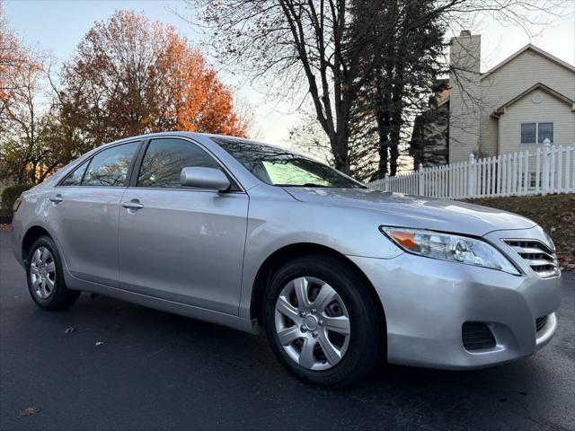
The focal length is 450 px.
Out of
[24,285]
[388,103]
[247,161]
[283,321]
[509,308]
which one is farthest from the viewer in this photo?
[388,103]

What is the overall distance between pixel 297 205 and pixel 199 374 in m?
1.28

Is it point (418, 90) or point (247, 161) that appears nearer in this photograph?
point (247, 161)

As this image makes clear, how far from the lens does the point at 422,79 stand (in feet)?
68.5

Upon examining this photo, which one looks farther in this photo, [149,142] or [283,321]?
[149,142]

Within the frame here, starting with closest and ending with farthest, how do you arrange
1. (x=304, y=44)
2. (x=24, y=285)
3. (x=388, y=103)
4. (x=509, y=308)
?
(x=509, y=308) < (x=24, y=285) < (x=304, y=44) < (x=388, y=103)

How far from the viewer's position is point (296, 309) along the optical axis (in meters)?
2.69

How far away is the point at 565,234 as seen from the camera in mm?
8258

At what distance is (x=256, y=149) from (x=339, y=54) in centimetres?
1002

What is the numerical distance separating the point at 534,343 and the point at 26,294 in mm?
5323

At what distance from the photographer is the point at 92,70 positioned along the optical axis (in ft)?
68.1

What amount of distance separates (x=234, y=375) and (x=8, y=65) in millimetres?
23652

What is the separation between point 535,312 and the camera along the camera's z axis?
2.40 metres

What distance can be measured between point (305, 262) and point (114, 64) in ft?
69.9

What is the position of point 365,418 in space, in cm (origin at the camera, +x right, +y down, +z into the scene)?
(40, 105, 235)

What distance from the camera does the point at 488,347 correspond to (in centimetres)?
233

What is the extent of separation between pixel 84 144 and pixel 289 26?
13.3 metres

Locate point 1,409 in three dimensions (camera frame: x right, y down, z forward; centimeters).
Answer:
(-160, 108, 253)

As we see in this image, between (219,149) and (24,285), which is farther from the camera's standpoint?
(24,285)

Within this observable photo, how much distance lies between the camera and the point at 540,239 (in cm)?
273

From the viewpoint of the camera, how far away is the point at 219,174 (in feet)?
9.98

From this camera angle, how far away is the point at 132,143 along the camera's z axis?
4012 millimetres

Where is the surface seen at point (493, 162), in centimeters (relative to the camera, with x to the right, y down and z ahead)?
(581, -148, 1279)
